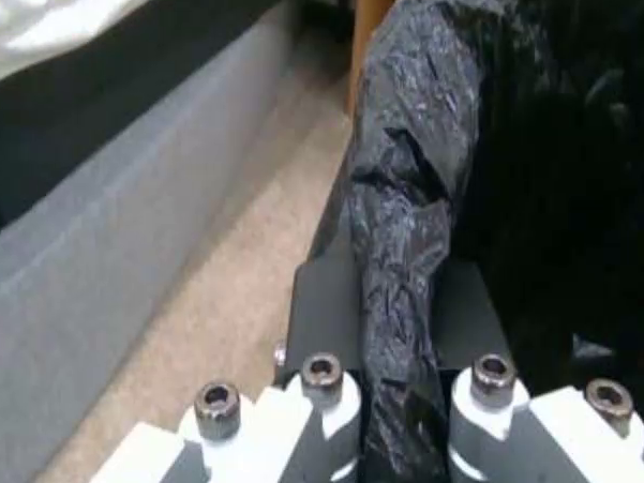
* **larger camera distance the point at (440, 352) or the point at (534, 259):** the point at (534, 259)
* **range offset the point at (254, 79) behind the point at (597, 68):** 725 mm
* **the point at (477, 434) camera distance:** 88 mm
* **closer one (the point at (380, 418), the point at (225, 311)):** the point at (380, 418)
